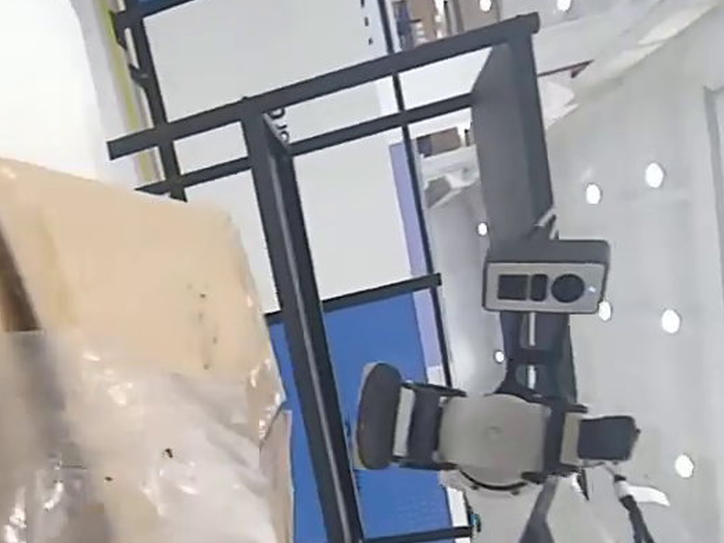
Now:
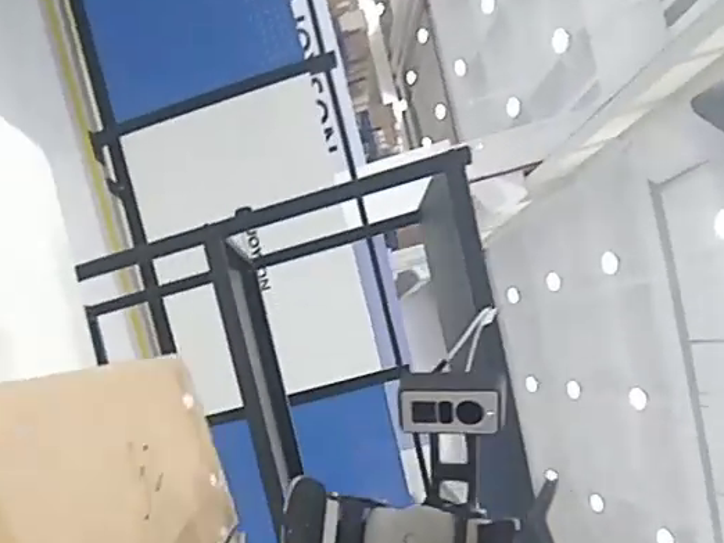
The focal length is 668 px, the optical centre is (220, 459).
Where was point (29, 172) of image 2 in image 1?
[59, 27]
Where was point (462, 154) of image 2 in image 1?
[529, 21]
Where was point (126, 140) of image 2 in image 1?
[150, 22]
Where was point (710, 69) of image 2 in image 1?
out of view
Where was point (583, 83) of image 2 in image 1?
out of view
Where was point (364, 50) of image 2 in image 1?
out of view
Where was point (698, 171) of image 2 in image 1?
out of view
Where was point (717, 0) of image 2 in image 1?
out of view
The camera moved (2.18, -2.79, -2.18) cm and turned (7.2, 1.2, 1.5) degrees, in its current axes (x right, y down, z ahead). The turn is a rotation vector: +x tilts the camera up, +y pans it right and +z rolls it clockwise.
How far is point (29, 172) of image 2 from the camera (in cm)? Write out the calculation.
Same point in image 1: (59, 27)
Lens distortion: too large to triangulate
Depth ≈ 68.1 cm
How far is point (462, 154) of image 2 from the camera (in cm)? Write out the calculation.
Same point in image 1: (529, 21)
Lens distortion: too large to triangulate
Depth ≈ 83.9 cm
